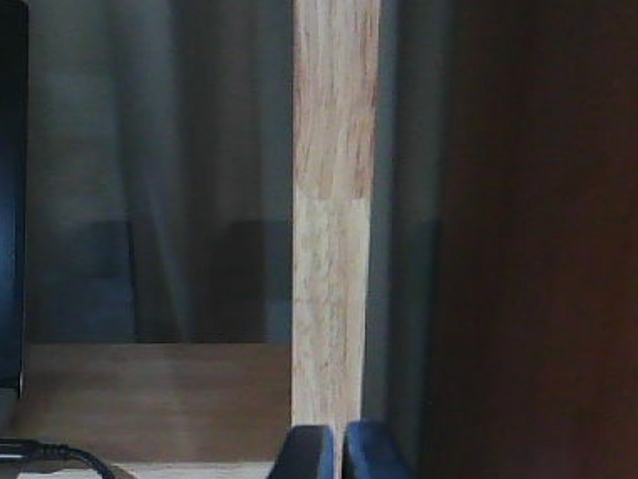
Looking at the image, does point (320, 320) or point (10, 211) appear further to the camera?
point (10, 211)

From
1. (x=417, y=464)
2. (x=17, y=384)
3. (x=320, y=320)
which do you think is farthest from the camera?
(x=417, y=464)

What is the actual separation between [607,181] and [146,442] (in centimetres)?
27.6

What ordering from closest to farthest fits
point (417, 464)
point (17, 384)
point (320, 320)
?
point (320, 320) < point (17, 384) < point (417, 464)

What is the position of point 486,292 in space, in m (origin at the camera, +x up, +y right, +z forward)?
(-0.040, 0.125, 0.617)

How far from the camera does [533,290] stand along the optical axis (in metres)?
0.523

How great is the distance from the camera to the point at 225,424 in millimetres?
449

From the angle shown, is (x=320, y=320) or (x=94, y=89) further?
(x=94, y=89)

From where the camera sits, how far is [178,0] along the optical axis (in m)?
0.569

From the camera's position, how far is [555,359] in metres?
0.492

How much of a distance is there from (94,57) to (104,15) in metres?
0.029

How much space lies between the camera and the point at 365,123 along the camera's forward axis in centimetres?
19.7

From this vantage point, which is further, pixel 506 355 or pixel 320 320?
pixel 506 355

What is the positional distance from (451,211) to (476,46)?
135 millimetres

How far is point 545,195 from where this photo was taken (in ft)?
1.656

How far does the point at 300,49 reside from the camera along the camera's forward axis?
192 mm

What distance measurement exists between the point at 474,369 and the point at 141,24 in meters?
0.357

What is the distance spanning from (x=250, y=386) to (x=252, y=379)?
0.010 metres

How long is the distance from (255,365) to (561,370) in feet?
0.615

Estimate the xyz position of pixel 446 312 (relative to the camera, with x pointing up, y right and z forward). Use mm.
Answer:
(-63, 110, 711)

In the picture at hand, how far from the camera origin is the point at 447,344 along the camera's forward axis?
2.327 ft

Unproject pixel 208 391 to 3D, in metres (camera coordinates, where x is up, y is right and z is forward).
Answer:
(-0.090, -0.065, 0.488)

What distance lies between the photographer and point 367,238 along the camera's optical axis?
20.6cm
